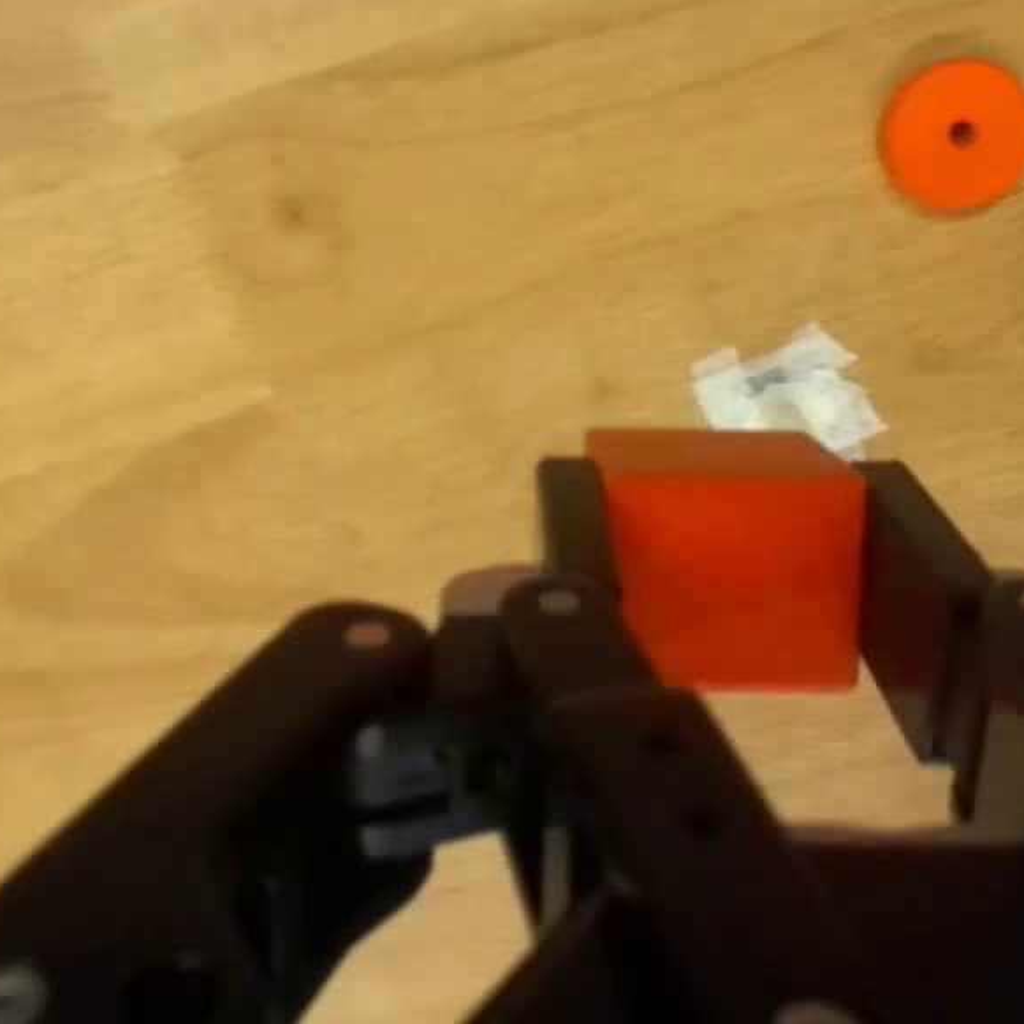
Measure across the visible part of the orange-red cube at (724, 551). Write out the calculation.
True size ≈ 3.6 cm
Opposite edges: (722, 690), (726, 432)
Size in pixels = sqrt((726 - 722)^2 + (690 - 432)^2) = 258 px
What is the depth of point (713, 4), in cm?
32.7
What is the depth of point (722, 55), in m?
0.329
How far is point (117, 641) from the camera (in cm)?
36.7
